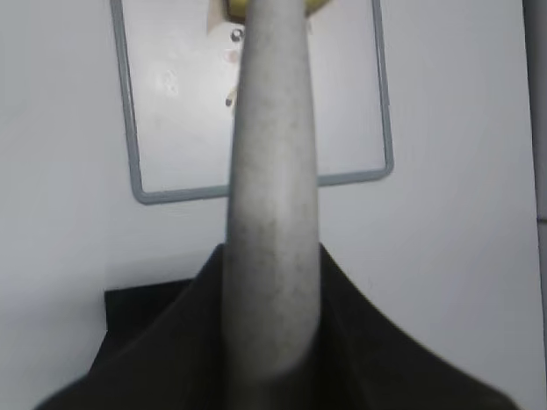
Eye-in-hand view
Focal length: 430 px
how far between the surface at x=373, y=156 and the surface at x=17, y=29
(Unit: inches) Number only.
11.9

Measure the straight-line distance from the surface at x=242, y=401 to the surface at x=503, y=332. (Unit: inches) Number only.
16.4

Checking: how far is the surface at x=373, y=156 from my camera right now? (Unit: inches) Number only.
15.1

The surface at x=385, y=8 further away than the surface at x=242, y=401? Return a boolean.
true

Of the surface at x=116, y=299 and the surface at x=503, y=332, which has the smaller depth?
surface at x=116, y=299

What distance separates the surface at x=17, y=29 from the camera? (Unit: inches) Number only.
12.7

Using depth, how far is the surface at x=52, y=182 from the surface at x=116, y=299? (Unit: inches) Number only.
4.1

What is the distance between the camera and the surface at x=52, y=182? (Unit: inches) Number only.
13.2

